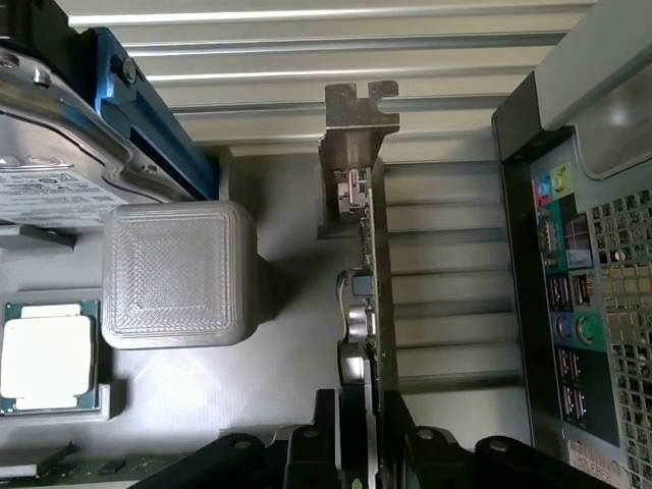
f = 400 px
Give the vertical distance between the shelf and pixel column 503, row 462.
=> 128 mm
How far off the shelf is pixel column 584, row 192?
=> 56 mm
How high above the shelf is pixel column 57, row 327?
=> 15 mm
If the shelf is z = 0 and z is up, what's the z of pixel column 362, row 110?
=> 124 mm
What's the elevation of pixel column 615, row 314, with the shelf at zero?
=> 62 mm
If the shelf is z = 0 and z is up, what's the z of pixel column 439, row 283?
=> 0 mm
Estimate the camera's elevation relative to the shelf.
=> 219 mm
